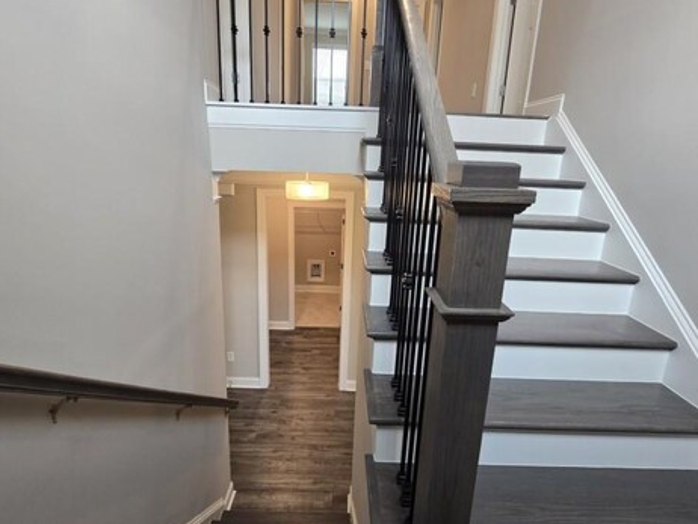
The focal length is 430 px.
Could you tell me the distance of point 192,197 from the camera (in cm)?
223

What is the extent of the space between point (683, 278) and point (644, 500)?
0.78 metres

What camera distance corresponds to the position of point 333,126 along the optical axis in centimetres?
241

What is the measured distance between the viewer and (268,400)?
187 inches

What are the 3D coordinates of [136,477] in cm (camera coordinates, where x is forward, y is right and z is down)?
(171, -85, 86)

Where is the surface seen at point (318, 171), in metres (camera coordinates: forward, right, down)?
(2.48, -0.18, -0.53)

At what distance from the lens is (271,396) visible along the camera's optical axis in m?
4.83

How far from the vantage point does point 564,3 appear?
248 centimetres

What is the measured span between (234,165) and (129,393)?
4.77ft

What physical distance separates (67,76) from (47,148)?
226 mm

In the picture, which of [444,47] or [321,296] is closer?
[444,47]

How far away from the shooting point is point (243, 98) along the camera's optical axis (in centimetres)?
313

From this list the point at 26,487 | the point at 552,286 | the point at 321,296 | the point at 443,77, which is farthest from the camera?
the point at 321,296

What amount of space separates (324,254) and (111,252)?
668cm

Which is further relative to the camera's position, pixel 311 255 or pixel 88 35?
pixel 311 255

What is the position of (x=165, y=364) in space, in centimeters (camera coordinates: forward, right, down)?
(198, -85, 48)

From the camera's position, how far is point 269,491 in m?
3.50

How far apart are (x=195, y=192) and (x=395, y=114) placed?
119 centimetres

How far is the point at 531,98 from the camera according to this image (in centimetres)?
287

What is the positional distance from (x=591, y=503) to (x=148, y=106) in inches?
79.1

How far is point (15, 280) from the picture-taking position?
39.8 inches

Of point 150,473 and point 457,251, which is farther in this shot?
point 150,473

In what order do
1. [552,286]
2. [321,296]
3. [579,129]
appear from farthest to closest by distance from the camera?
[321,296], [579,129], [552,286]
